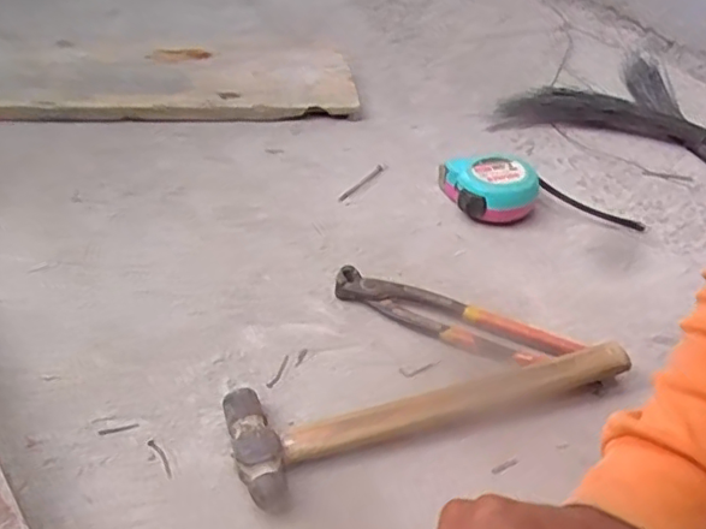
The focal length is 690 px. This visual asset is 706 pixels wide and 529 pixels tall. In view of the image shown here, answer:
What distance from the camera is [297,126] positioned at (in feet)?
2.54

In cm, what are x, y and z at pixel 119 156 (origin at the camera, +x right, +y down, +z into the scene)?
(-24.4, -11.2, 70.5)

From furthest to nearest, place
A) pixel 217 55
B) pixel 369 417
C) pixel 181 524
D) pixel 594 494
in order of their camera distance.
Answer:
pixel 217 55 → pixel 369 417 → pixel 181 524 → pixel 594 494

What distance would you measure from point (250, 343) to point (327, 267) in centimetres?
10.7

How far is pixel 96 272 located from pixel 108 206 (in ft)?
0.30

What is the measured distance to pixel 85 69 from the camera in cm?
82.8

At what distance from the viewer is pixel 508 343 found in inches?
20.94

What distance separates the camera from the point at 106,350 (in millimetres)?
521

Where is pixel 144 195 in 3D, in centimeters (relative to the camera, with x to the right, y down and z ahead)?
(-20.5, -6.8, 66.6)

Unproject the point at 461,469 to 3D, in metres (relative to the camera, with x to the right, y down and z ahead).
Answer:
(0.071, 0.136, 0.459)

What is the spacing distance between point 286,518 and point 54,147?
1.644 feet

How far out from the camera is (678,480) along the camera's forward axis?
0.30m

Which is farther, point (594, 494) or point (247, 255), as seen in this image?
point (247, 255)

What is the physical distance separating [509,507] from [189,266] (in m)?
0.39

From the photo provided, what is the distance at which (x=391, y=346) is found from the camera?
1.752ft

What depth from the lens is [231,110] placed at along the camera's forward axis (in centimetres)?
77.9

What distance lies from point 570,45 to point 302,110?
0.42m

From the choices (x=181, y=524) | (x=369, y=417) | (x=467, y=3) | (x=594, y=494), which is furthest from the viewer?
(x=467, y=3)

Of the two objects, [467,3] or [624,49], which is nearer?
[624,49]

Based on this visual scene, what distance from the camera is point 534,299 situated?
59.0cm

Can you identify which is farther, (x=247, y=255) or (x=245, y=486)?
(x=247, y=255)

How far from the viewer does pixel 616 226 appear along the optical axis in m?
0.68

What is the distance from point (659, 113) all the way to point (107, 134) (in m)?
0.63
